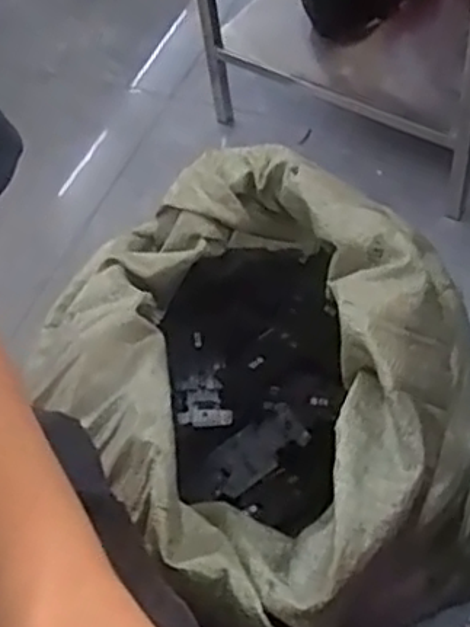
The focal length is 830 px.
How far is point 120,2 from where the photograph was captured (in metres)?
1.810

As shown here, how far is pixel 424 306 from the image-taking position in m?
0.620

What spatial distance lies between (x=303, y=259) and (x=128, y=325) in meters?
0.306

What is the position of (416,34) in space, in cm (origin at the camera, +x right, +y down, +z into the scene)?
(31.5, -48.4, 138.1)

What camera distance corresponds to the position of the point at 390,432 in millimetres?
577

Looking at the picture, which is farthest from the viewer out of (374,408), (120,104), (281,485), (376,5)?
(120,104)

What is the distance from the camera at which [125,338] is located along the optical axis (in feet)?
2.104

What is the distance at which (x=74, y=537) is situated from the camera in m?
0.239

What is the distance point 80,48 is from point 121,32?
0.098m

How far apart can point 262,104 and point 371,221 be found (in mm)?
865

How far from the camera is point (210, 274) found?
0.866 meters

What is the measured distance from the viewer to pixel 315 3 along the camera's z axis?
138.9 cm

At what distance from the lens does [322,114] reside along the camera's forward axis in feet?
4.525

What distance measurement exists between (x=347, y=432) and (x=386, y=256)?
0.456 feet

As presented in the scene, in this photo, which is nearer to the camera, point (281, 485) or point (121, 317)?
point (121, 317)

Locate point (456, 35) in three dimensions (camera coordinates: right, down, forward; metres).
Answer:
(0.376, -0.472, 1.350)

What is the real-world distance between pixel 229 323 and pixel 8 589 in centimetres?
59.8

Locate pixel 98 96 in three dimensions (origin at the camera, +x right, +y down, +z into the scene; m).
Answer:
(-0.269, -0.431, 1.635)

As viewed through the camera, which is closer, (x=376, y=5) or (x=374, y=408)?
(x=374, y=408)

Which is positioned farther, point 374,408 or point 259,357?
point 259,357

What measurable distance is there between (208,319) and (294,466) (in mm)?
166

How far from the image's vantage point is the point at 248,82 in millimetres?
1413

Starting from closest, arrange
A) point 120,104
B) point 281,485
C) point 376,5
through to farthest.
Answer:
point 281,485
point 376,5
point 120,104
